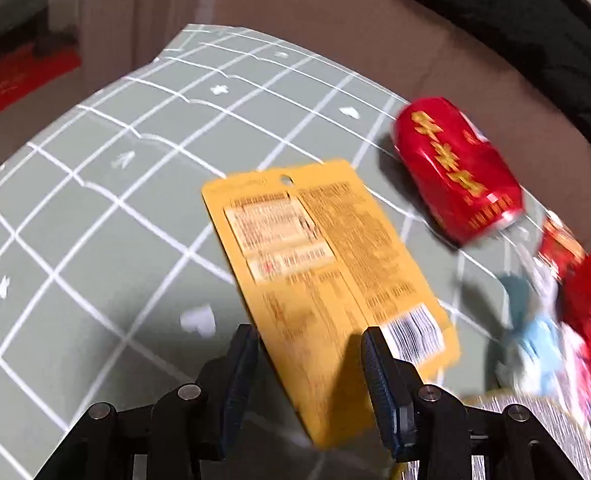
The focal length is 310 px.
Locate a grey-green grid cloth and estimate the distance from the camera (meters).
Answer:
(55,240), 0.116 meters

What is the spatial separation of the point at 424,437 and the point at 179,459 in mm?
57

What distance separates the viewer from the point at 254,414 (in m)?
0.106

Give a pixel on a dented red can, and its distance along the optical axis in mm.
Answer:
(458, 169), 164 mm

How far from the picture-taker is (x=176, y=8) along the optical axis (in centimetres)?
47.9

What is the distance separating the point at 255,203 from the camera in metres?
0.154

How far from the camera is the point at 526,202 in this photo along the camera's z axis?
25.1 cm

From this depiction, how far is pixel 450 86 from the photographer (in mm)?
421

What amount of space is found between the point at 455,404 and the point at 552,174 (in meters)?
0.535

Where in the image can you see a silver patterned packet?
(566, 434)

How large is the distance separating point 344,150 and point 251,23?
54.0 cm

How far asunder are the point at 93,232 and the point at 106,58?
0.585m

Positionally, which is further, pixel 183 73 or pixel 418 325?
pixel 183 73

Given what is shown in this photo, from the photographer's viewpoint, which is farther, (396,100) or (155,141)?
(396,100)

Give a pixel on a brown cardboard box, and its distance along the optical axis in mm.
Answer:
(357, 38), 455 mm

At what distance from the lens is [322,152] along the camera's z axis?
0.636ft

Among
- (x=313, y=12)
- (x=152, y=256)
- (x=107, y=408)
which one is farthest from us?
(x=313, y=12)

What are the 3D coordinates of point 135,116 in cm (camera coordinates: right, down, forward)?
(-10.4, -8.1, 17.1)

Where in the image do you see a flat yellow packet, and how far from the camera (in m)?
[327, 285], 0.138 m

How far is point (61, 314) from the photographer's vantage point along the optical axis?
0.331 ft

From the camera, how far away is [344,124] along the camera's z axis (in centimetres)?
21.8

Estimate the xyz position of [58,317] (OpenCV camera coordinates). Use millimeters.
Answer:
(-101, 31, 100)
